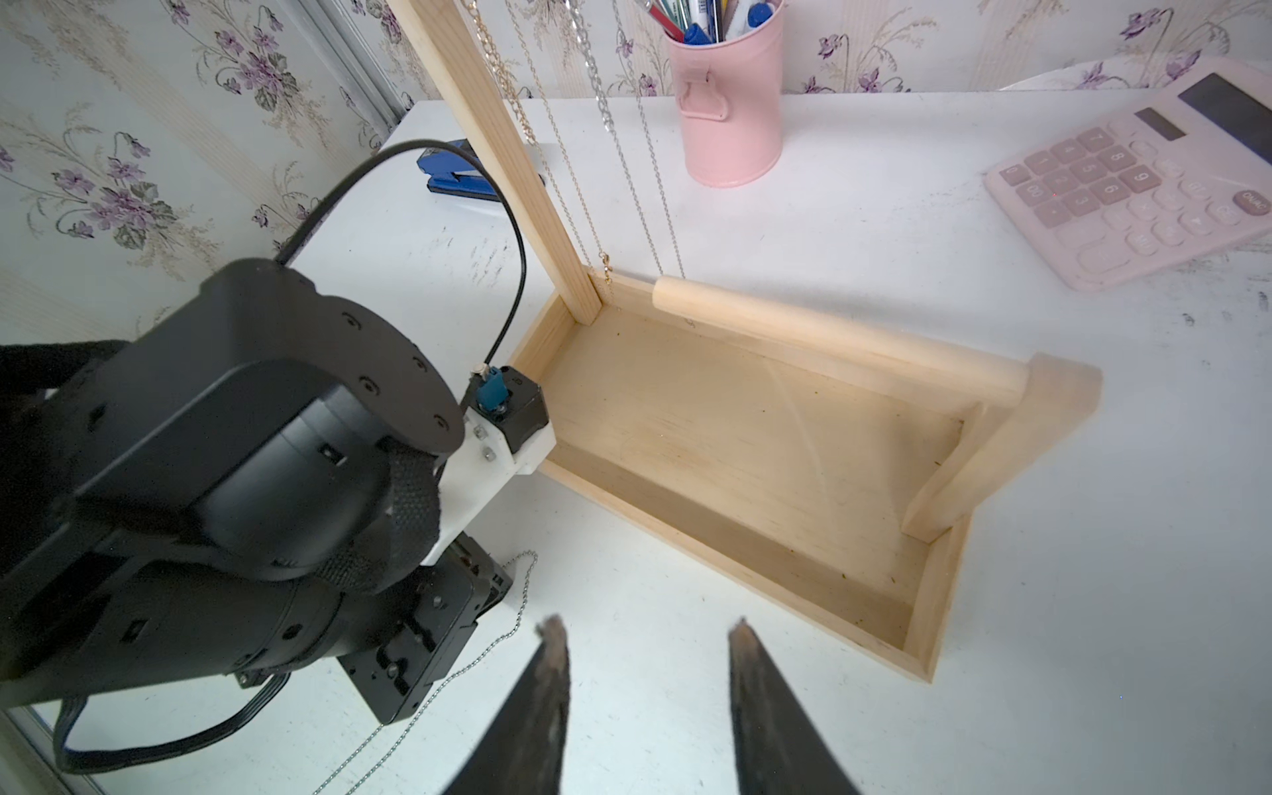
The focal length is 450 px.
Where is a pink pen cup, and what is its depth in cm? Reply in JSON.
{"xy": [726, 75], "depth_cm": 33.2}
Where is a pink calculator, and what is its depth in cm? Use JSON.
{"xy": [1146, 191], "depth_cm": 29.1}
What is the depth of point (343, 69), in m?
0.613
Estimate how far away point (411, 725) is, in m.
0.274
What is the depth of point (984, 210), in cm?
33.8
